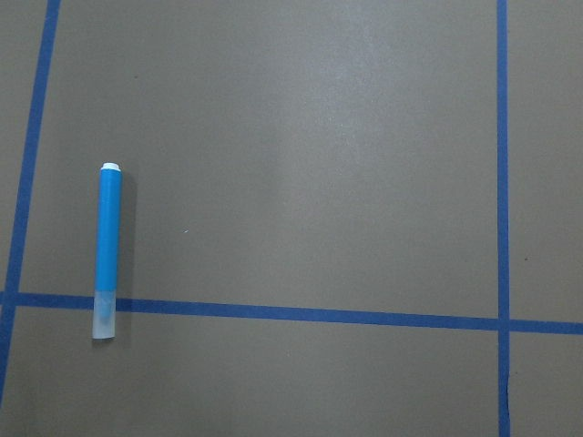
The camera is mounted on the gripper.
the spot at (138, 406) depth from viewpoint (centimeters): 31.3
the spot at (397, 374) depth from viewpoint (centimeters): 33.7
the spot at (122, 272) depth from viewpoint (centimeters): 32.5
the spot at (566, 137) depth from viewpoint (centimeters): 38.4
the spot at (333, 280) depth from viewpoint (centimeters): 34.2
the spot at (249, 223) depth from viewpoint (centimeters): 34.2
